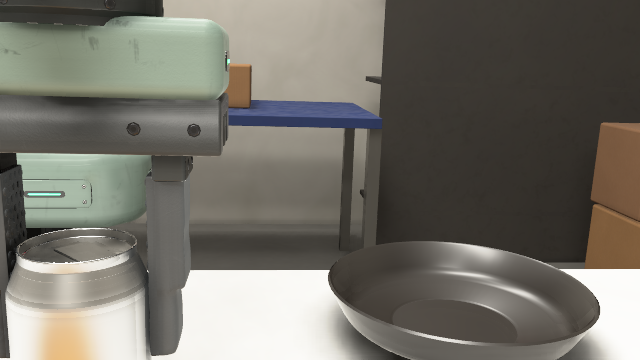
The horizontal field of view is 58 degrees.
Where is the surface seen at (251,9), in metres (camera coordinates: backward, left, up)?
(-3.249, 0.383, 0.953)

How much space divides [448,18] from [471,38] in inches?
5.75

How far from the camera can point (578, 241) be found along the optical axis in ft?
9.863

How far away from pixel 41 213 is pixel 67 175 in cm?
5.4

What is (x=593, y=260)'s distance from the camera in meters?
2.517

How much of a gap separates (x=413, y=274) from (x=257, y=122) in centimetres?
167.1

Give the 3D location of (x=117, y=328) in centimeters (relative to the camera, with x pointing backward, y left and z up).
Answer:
(-21.3, 7.4, -5.5)

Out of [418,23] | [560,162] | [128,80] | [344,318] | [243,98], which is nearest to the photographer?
[128,80]

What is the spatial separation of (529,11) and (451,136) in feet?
2.235

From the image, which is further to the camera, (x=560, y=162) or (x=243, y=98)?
(x=560, y=162)

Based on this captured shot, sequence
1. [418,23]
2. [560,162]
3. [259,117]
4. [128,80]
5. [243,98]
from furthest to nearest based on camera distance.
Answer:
[560,162], [418,23], [243,98], [259,117], [128,80]

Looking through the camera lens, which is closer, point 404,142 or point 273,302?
point 273,302

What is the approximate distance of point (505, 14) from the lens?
8.927 ft

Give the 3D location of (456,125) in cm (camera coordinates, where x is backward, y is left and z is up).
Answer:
(-281.1, -66.0, 26.4)

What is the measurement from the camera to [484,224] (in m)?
2.935

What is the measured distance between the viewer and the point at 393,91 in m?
2.746

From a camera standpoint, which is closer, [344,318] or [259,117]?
[344,318]

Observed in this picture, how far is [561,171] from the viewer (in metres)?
2.915

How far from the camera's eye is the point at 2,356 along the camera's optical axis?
0.229 m

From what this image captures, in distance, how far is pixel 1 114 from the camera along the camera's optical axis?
198mm

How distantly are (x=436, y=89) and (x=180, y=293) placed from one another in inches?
103.81

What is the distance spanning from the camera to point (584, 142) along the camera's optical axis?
2894mm
